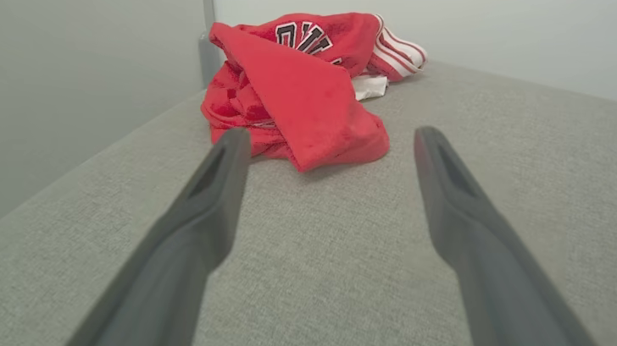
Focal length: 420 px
Operator: Calculate the distance from the spot at (599, 92) to the spot at (47, 201). Measure in mm.
Robot: The distance is about 724 mm.
Operator: Can you tell how far the spot at (47, 201) is from the camera, in mm?
Robot: About 342 mm.
Operator: nearer the camera? the spot at (298, 183) or the spot at (599, 92)
Robot: The spot at (298, 183) is nearer.
Operator: How far does the spot at (257, 301) lie from the point of view of this shot, in mm?
Robot: 251 mm.
Operator: please estimate depth for the spot at (356, 85)
Measure in mm.
Robot: About 416 mm from the camera.
